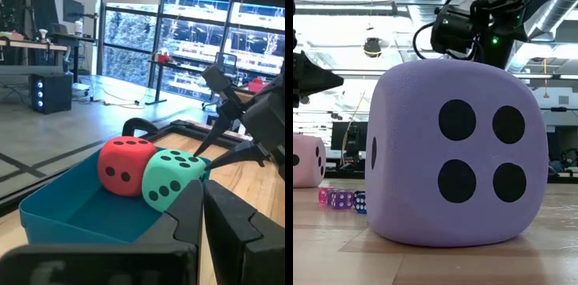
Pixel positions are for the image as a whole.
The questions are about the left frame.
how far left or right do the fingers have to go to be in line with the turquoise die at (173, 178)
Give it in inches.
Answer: Left 0.9 in
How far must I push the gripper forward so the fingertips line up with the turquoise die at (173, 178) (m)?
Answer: 0.249 m
